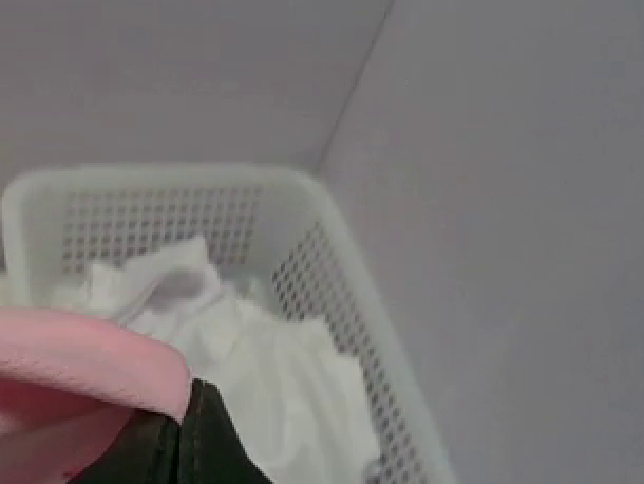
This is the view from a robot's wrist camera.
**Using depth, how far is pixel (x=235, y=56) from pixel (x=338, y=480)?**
~30.7 cm

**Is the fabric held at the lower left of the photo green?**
No, the fabric at the lower left is pink rather than green.

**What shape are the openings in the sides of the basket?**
The openings in the sides of the basket are small and roughly square.

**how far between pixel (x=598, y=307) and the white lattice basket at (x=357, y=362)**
~21.6 cm

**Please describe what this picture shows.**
The picture shows a piece of pink fabric beside a dark gripper in the foreground, with a white perforated basket containing white fabric behind it, set against plain greyish surfaces.

